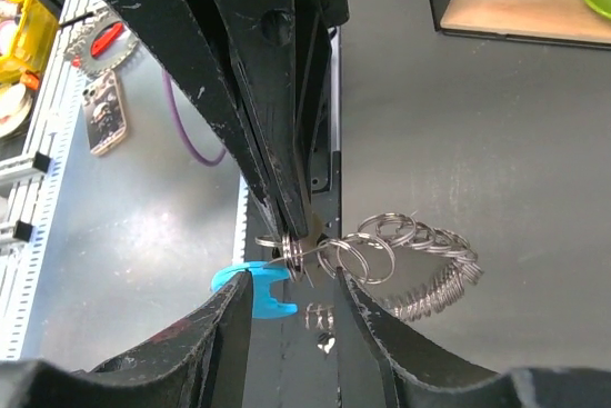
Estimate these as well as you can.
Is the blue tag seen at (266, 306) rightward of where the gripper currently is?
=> no
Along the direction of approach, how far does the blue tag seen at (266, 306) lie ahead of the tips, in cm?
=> Roughly 2.4 centimeters ahead of the tips.
